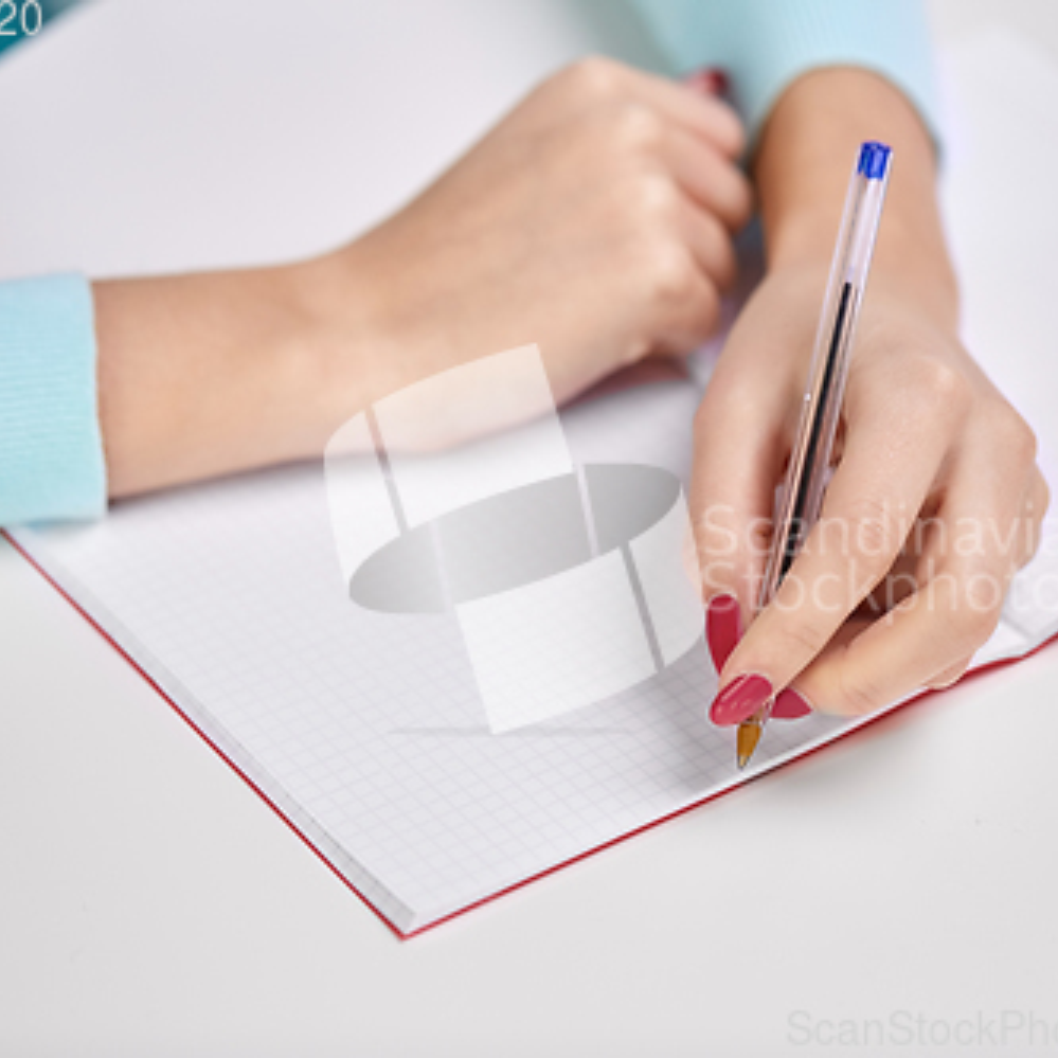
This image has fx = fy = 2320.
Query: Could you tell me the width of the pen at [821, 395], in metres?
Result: about 0.007 metres
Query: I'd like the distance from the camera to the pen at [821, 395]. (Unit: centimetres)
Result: about 48.9 centimetres
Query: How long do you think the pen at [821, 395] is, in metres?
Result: about 0.132 metres
